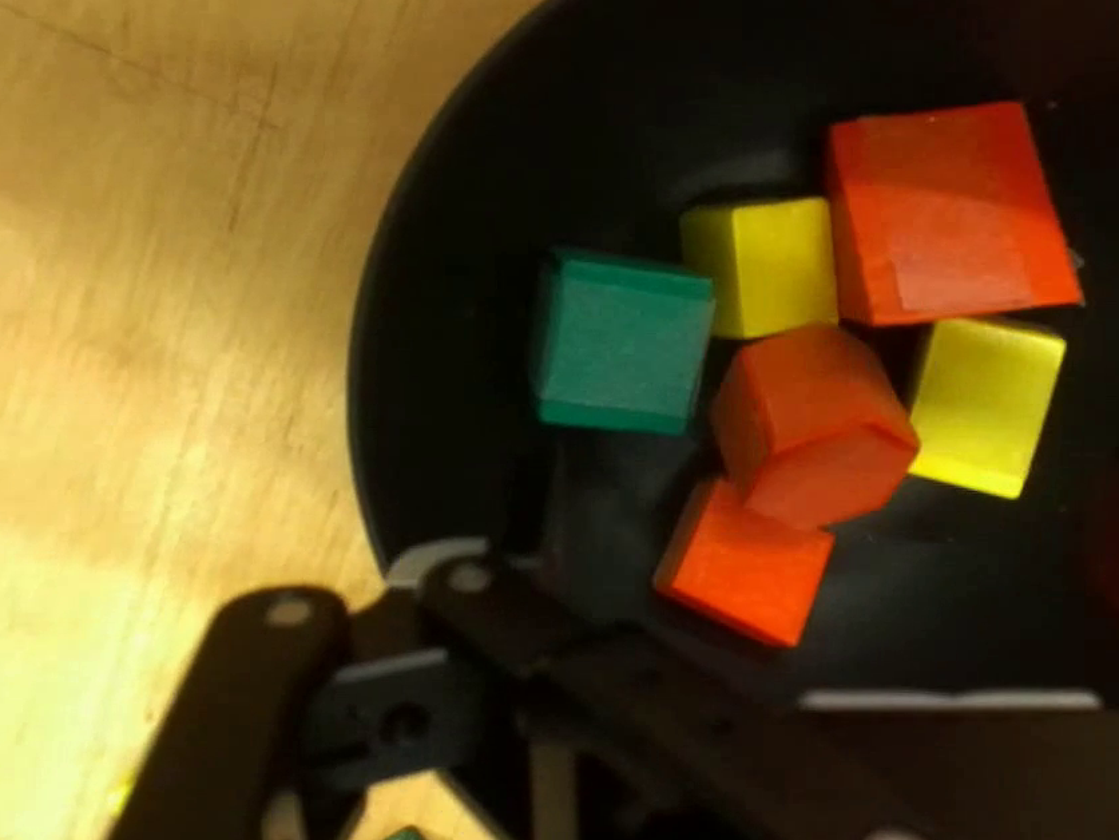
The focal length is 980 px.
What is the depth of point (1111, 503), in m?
0.155
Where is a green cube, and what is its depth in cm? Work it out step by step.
Pixel: (623, 308)
Edge pixels: (535, 333), (704, 355)
Size in the image = sqrt((704 - 535)^2 + (355 - 333)^2) = 170 px
Actual size ≈ 3.4 cm
Distance from the camera = focal length * actual size / size in the image = 980 * 3.4 / 170 = 19.6 cm
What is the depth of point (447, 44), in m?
0.211
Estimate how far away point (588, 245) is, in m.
0.209
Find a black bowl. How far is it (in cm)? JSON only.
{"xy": [772, 23], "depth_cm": 18.2}
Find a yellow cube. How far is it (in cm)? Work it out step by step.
Pixel: (760, 244)
Edge pixels: (753, 203), (764, 334)
Size in the image = sqrt((764 - 753)^2 + (334 - 203)^2) = 131 px
Actual size ≈ 2.7 cm
Distance from the camera = focal length * actual size / size in the image = 980 * 2.7 / 131 = 20.2 cm
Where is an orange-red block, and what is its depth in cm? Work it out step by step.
Pixel: (808, 415)
Edge pixels: (782, 335), (843, 519)
Size in the image = sqrt((843 - 782)^2 + (519 - 335)^2) = 194 px
Actual size ≈ 4.2 cm
Distance from the camera = focal length * actual size / size in the image = 980 * 4.2 / 194 = 21.2 cm
